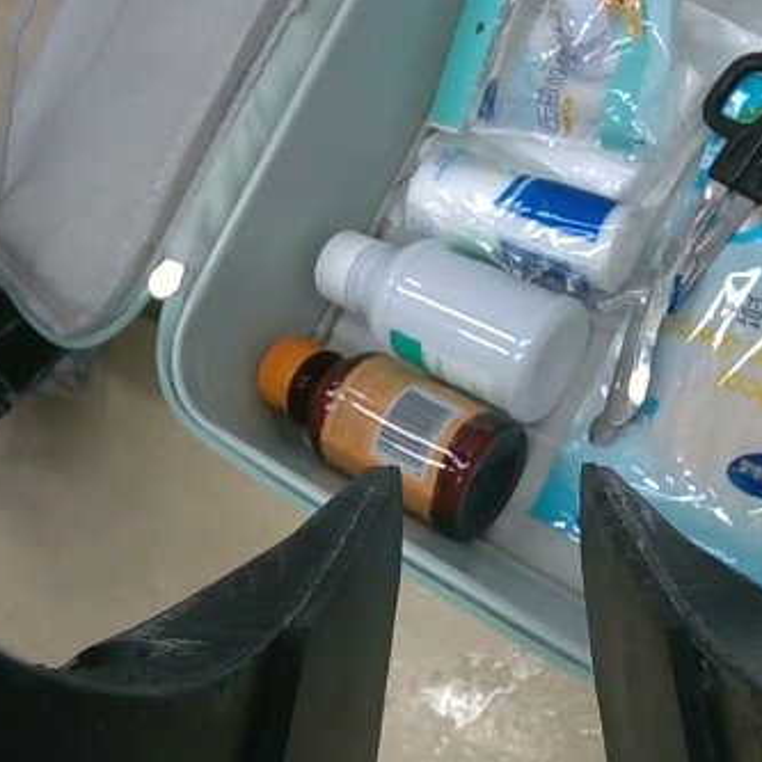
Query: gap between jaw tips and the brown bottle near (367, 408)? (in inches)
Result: Estimated at 6.3 inches.
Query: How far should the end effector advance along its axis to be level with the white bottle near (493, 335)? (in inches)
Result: Roughly 4.6 inches.
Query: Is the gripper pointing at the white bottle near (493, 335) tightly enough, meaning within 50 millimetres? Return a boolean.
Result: False
